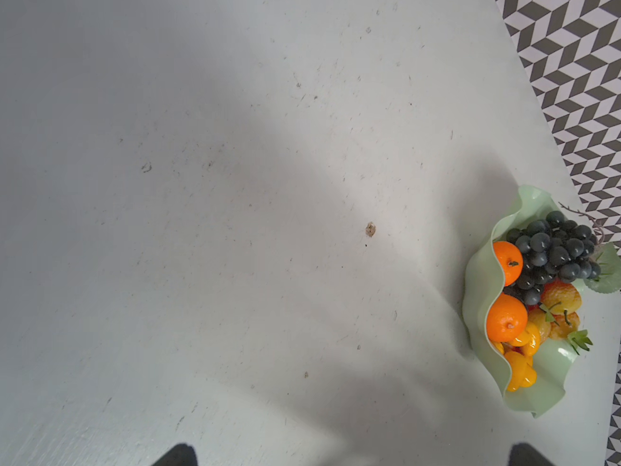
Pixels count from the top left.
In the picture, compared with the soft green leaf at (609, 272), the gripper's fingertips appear lower.
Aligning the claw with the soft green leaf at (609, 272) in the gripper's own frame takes 30.6 cm right and 7.6 cm down.
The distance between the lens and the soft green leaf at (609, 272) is 35.7 cm.
